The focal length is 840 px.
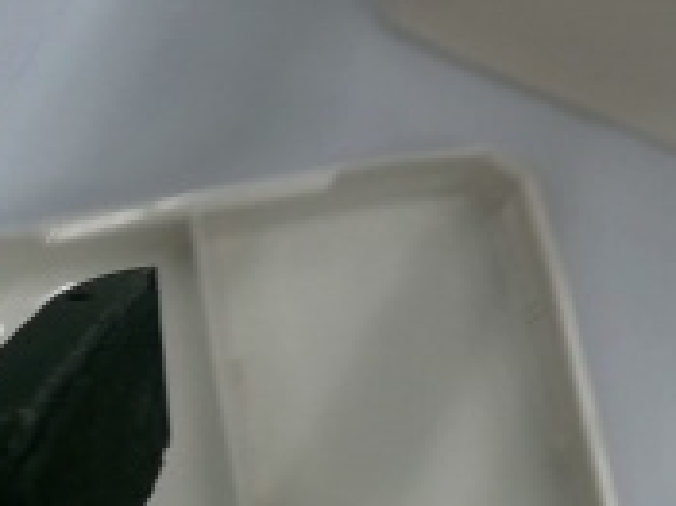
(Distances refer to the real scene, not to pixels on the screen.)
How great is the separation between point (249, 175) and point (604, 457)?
0.12m

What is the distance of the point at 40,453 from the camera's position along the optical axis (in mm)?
70

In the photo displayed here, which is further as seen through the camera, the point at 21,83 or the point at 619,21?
the point at 21,83

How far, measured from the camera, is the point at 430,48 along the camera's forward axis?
239mm

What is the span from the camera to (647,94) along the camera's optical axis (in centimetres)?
20.5

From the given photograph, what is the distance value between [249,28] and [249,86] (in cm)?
1.7

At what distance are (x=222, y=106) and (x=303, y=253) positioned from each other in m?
0.05

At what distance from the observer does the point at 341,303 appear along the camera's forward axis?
0.23 meters

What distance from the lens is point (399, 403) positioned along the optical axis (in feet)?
0.73

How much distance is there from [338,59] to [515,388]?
0.342ft

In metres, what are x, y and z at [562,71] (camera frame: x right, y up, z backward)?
(0.058, 0.047, -0.214)

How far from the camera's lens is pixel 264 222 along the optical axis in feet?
0.77

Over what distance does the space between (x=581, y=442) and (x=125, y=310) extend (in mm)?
164

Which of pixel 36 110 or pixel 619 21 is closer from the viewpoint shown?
pixel 619 21

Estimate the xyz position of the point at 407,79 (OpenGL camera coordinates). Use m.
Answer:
(0.020, 0.049, -0.238)

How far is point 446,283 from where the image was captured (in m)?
0.23

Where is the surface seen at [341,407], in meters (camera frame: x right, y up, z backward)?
(0.001, -0.041, -0.225)

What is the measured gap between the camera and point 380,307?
228mm

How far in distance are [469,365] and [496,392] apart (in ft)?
0.03

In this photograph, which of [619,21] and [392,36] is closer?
[619,21]

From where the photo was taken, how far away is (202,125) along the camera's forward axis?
0.782 feet
